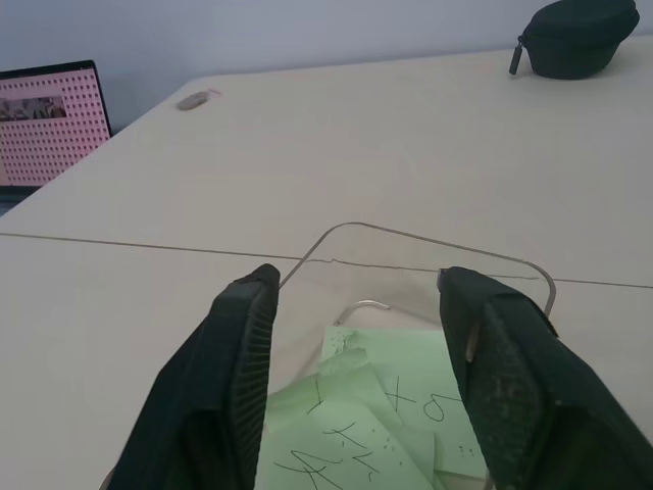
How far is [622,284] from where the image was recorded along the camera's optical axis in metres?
0.204

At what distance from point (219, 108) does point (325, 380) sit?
1.569ft

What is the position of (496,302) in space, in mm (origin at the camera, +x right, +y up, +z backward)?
(31, -9, -72)

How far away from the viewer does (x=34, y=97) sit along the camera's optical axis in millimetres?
682

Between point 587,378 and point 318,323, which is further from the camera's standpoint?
point 318,323

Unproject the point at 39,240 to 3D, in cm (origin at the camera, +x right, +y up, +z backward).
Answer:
(-26.5, 1.0, -36.4)

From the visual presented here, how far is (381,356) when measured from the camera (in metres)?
0.191

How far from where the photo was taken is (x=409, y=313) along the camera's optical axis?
215mm

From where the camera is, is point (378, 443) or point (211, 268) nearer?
point (378, 443)

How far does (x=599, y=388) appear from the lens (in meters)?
0.060

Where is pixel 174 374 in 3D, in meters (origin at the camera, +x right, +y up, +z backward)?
(-0.024, -0.020, -0.064)

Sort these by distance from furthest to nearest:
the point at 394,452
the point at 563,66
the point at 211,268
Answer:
the point at 563,66, the point at 211,268, the point at 394,452

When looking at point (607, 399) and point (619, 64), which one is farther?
point (619, 64)

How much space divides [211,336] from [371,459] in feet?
0.372

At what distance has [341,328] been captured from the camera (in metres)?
0.208

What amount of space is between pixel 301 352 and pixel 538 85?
0.385 metres

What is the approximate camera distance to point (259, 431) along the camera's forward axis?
0.074 meters

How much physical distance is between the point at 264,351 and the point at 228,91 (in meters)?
0.608

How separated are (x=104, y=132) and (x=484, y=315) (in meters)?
0.744

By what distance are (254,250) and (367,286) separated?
0.297ft

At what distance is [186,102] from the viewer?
1.940 ft

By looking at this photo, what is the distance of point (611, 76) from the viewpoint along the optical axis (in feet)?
1.299

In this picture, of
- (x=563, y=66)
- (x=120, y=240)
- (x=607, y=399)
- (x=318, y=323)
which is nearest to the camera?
(x=607, y=399)
